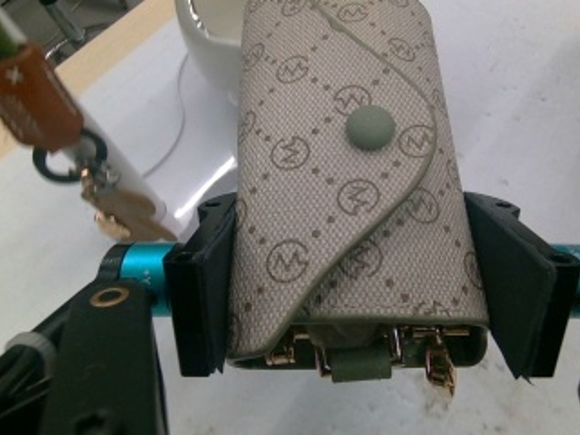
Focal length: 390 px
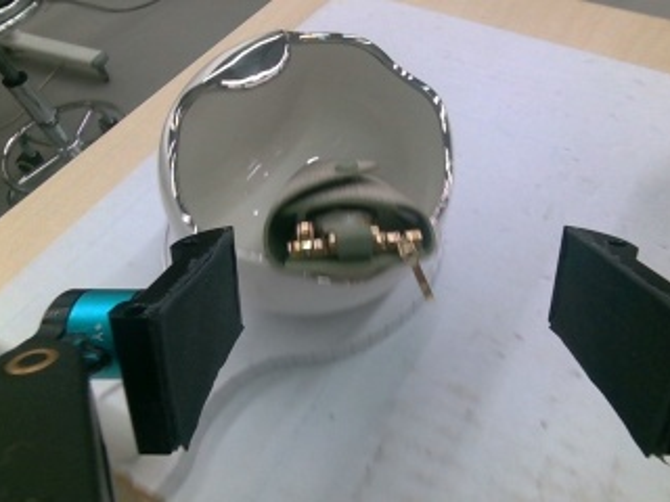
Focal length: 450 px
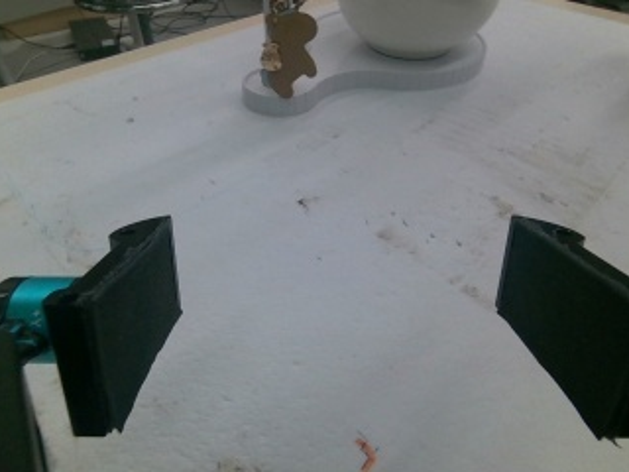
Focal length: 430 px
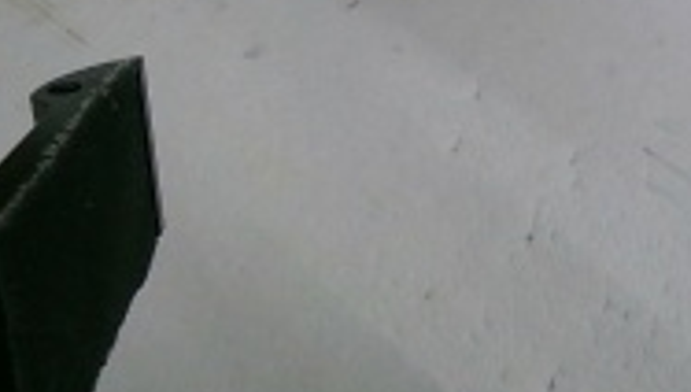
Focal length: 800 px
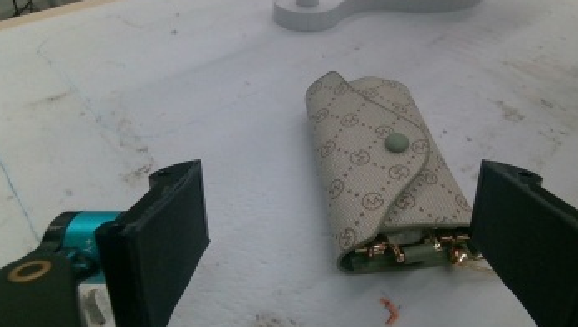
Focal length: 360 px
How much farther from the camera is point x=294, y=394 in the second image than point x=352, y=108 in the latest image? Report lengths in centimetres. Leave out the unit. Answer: 5.1
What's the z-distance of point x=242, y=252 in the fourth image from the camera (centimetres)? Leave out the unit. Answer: 16.1
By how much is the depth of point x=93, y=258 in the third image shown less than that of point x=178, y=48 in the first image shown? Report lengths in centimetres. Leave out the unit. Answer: 11.7
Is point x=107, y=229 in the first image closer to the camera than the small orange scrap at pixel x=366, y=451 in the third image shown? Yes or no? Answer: no
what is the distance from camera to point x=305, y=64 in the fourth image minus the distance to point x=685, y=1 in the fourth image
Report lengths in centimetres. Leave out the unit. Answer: -3.4
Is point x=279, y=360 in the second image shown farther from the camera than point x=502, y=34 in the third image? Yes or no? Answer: no
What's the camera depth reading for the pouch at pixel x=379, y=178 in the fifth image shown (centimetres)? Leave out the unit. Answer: 14.5
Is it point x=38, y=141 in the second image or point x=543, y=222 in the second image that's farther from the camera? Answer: point x=38, y=141 in the second image
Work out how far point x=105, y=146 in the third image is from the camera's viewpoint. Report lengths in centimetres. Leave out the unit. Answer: 28.1
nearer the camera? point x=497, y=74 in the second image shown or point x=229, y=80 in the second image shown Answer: point x=229, y=80 in the second image shown
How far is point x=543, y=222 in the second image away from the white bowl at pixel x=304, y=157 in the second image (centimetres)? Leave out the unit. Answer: 15.1
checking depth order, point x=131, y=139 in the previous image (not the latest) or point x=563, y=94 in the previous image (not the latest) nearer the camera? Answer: point x=131, y=139 in the previous image (not the latest)
